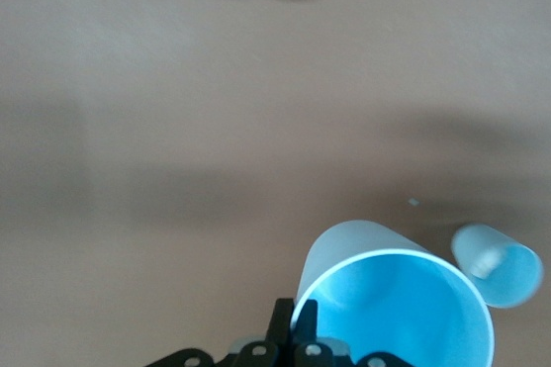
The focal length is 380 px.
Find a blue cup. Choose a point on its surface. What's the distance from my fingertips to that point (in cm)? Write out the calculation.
Where the fingertips would meet: at (295, 335), depth ≈ 16.4 cm
Blue cup: at (505, 269), depth ≈ 43.2 cm
Ahead = object depth - fingertip depth = 43.2 - 16.4 = 26.8 cm
Right of the fingertips ≈ 22.0 cm
Down from the fingertips ≈ 2.8 cm
Straight-line distance = sqrt(ahead^2 + right^2 + down^2) = sqrt(26.8^2 + 22.0^2 + 2.8^2) = 34.8 cm
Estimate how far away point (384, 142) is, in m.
0.445
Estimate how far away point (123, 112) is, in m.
0.428
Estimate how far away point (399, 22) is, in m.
0.407
